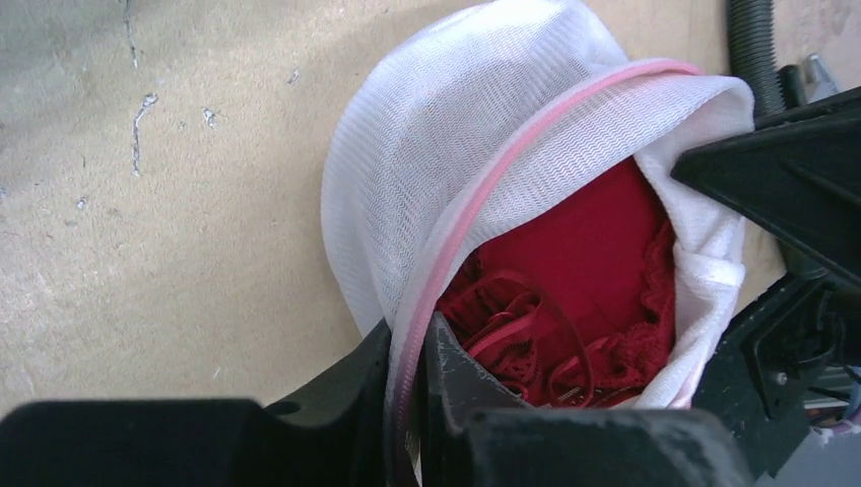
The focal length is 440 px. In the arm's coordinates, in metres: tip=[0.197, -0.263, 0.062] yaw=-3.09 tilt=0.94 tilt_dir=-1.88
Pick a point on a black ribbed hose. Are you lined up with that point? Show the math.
Black ribbed hose: at (745, 65)
Going straight down, the gripper lands at: (367, 306)
Error right in the picture ≈ 0.270 m
Error up in the picture ≈ 0.160 m
Picture right, in the arm's axes = (cos(yaw), sin(yaw)) = (cos(-3.09), sin(-3.09)) = (-0.999, -0.052)
Picture up, in the arm's axes = (-sin(yaw), cos(yaw)) = (0.052, -0.999)
Move = error right * picture right + error up * picture up = 0.270 * (-0.999, -0.052) + 0.160 * (0.052, -0.999) = (-0.261, -0.174) m
Target = tip + move = (0.197, -0.263) + (-0.261, -0.174) = (-0.064, -0.437) m
Length of the move = sqrt((-0.261)^2 + (-0.174)^2) = 0.314 m
Lined up (within 0.02 m)? 0.314 >= 0.02, so no
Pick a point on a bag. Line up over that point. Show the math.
Bag: at (507, 106)
Going straight down, the gripper lands at: (367, 306)
Error right in the picture ≈ 0.026 m
Error up in the picture ≈ 0.073 m
Picture right, in the arm's axes = (cos(yaw), sin(yaw)) = (cos(-3.09), sin(-3.09)) = (-0.999, -0.052)
Picture up, in the arm's axes = (-sin(yaw), cos(yaw)) = (0.052, -0.999)
Move = error right * picture right + error up * picture up = 0.026 * (-0.999, -0.052) + 0.073 * (0.052, -0.999) = (-0.022, -0.074) m
Target = tip + move = (0.197, -0.263) + (-0.022, -0.074) = (0.175, -0.337) m
Length of the move = sqrt((-0.022)^2 + (-0.074)^2) = 0.077 m
Already lined up (within 0.02 m)? 0.077 >= 0.02, so no
